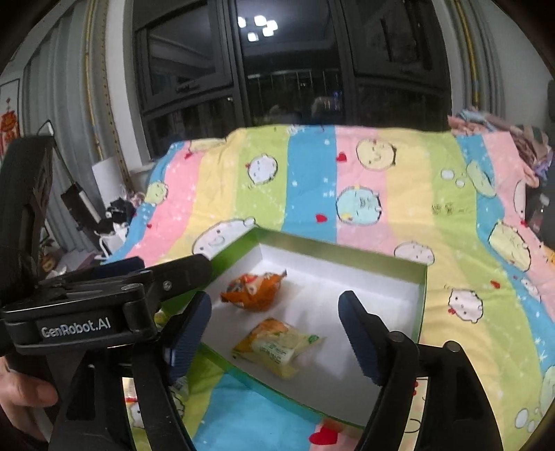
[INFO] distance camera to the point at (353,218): 45.7 centimetres.
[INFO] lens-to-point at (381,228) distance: 41.6 centimetres.
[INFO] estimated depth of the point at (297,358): 21.5 centimetres.
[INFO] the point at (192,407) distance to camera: 17.2 centimetres.
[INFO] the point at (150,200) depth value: 54.9 centimetres.
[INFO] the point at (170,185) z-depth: 55.3 centimetres.
